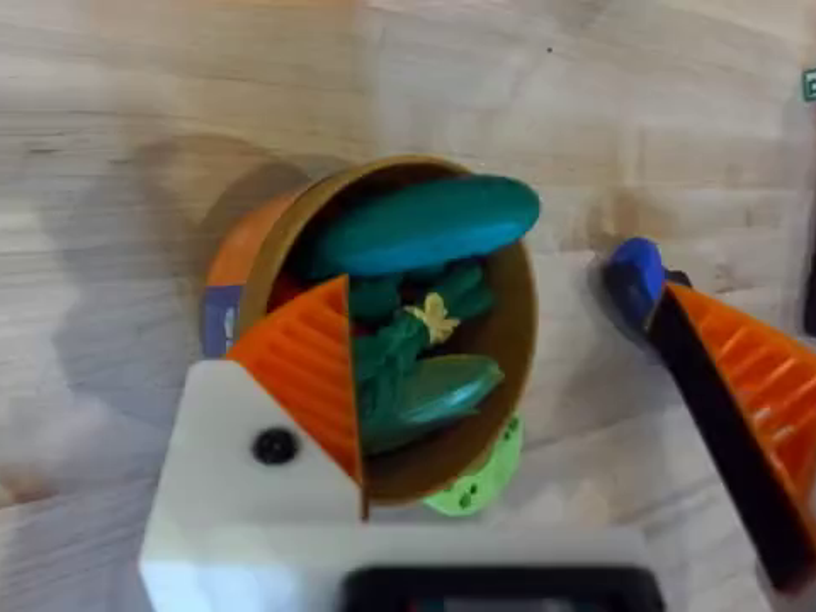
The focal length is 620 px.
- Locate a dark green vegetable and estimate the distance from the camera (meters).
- <425, 225>, 0.242 meters
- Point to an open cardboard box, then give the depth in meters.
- not in the image
